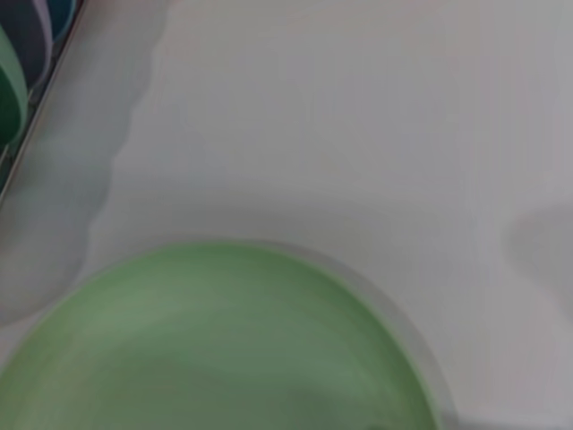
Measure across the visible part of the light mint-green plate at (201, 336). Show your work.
Actual size ≈ 16.2 cm
Edges: (29, 336), (391, 336)
Size in pixels = 391 - 29 = 362 px
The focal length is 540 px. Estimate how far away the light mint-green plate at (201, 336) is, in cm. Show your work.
Depth = focal length * actual size / size in pixels = 540 * 16.2 / 362 = 24.2 cm
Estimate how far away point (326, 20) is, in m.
0.318
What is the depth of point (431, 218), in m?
0.253
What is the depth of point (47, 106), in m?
0.332
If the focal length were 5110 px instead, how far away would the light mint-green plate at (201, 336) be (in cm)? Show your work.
Depth = focal length * actual size / size in pixels = 5110 * 16.2 / 362 = 228.7 cm
